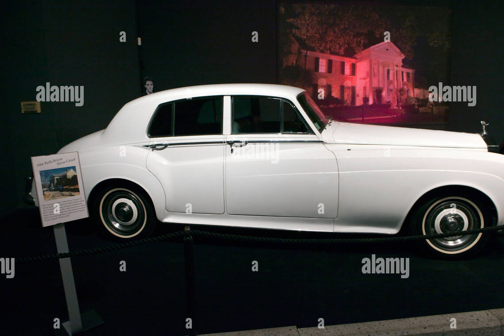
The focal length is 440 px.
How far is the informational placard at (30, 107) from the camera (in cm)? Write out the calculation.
Endpoints: (20, 107), (40, 106)
Actual span: about 28.6 cm
Apparent span = sqrt((40 - 20)^2 + (107 - 106)^2) = 20 px
Distance = focal length * actual span / apparent span = 440 * 28.6 / 20 = 629.2 cm
